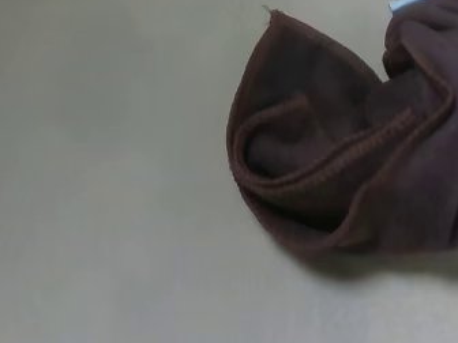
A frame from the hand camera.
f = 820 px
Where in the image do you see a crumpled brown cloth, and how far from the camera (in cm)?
(394, 125), 33 centimetres

